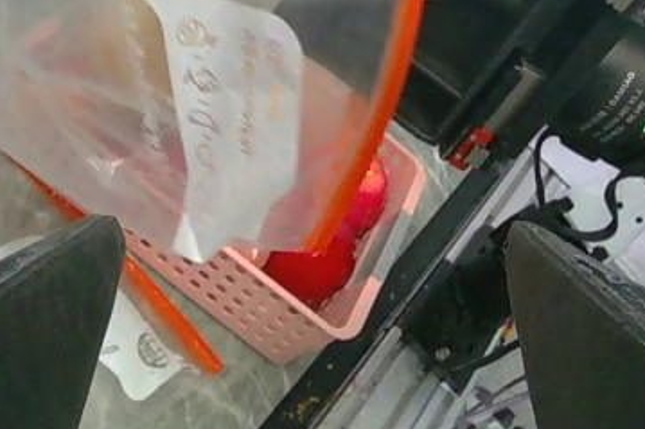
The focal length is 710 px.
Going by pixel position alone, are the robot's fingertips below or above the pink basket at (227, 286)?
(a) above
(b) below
a
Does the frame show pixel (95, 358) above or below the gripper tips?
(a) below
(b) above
a
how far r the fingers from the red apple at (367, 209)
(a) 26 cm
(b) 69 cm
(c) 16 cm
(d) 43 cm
d
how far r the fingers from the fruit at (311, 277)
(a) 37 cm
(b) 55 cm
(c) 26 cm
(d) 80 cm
a
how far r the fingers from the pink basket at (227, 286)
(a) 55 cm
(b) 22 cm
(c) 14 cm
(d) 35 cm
d
